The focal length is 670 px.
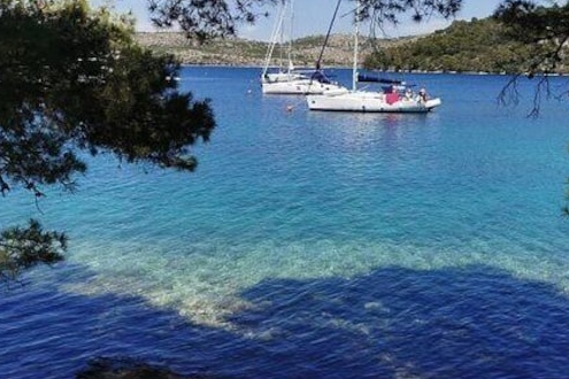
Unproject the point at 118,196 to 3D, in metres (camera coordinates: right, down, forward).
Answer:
(-5.57, 0.24, 22.84)

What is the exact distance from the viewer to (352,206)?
22.6m

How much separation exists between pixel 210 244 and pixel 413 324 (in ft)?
22.4

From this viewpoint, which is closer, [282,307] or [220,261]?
[282,307]

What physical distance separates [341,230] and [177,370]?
964 cm

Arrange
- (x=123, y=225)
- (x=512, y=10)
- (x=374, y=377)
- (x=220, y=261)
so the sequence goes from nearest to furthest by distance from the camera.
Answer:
(x=512, y=10), (x=374, y=377), (x=220, y=261), (x=123, y=225)

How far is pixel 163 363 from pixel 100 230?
8856 mm

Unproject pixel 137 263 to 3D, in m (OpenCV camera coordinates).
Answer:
(-3.42, 1.72, 15.83)

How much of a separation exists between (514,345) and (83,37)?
27.6ft

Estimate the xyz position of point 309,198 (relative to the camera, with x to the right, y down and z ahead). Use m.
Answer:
(0.89, 0.29, 23.72)

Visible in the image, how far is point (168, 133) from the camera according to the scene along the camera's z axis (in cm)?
770

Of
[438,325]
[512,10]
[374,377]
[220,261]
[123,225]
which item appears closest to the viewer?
[512,10]

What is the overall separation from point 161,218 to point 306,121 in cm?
3232

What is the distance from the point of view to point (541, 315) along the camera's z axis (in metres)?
12.7

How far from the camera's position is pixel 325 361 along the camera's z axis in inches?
421

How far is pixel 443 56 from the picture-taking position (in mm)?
19383

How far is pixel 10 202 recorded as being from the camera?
2155 cm

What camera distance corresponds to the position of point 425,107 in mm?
55349

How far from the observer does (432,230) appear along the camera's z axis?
19.3 meters

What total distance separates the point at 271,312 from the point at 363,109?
44.4 metres

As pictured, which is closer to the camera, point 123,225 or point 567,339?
point 567,339

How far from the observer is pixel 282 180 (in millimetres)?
26941

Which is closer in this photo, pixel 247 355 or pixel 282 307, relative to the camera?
pixel 247 355
